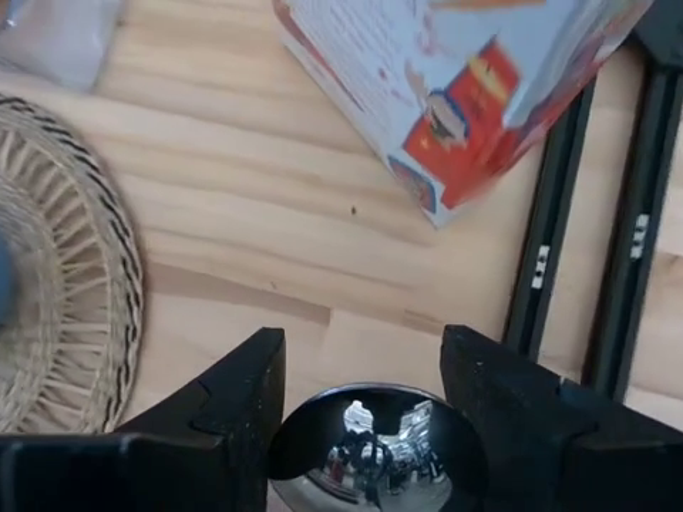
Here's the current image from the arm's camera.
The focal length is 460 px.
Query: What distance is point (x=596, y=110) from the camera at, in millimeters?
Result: 335
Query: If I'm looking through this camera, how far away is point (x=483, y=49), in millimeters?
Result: 158
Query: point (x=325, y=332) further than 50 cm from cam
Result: no
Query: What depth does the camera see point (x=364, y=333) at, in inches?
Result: 13.0
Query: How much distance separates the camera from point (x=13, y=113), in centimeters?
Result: 37.5
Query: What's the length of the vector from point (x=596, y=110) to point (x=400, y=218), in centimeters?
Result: 16.0
